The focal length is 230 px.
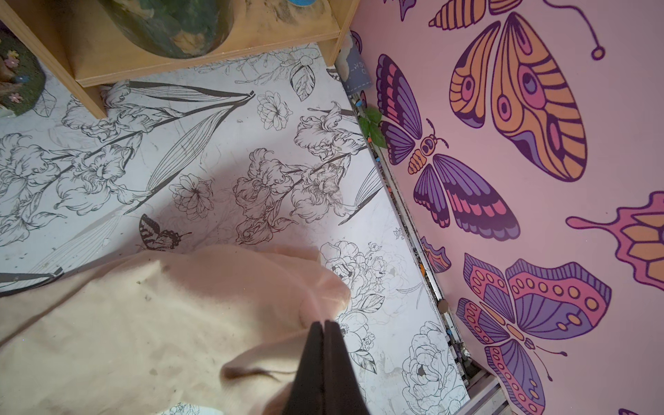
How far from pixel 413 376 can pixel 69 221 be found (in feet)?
1.731

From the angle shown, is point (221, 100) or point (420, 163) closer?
point (221, 100)

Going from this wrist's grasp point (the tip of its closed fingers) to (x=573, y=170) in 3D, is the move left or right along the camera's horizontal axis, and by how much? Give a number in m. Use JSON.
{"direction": "right", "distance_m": 0.232}

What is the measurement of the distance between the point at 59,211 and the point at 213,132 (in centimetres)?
20.7

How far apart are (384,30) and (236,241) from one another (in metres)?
0.378

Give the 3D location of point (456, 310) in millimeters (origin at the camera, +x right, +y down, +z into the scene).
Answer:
(249, 190, 445)

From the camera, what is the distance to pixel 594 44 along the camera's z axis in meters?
0.182

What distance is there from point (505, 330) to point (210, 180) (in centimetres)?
49.4

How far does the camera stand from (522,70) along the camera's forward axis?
22.8 centimetres

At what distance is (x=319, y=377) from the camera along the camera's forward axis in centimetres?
6.7

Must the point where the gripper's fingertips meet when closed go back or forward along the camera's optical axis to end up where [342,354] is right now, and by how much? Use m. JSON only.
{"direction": "back", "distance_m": 0.020}

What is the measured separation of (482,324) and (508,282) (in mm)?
115

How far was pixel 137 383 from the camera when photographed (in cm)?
28.1

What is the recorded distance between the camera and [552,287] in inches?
10.77

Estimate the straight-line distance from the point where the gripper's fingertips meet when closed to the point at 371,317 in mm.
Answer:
312

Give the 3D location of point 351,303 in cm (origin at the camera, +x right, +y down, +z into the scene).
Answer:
(4.0, 14.7, 36.9)

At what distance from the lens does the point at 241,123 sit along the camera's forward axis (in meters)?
0.370

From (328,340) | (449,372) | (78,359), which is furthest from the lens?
(449,372)

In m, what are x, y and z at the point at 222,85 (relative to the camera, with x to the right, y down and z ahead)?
(-0.166, -0.175, 0.372)

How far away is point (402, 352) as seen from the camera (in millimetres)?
378

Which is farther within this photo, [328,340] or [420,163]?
[420,163]

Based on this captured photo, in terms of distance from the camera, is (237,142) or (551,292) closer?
(551,292)

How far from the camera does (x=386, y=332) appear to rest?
1.234 feet

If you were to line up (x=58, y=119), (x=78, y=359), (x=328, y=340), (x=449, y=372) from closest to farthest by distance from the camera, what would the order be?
(x=328, y=340) → (x=78, y=359) → (x=58, y=119) → (x=449, y=372)

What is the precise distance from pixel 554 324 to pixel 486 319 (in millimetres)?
109

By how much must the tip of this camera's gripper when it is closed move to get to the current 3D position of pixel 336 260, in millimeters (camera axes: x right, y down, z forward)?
(15, 34, 279)

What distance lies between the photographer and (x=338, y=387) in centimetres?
6.3
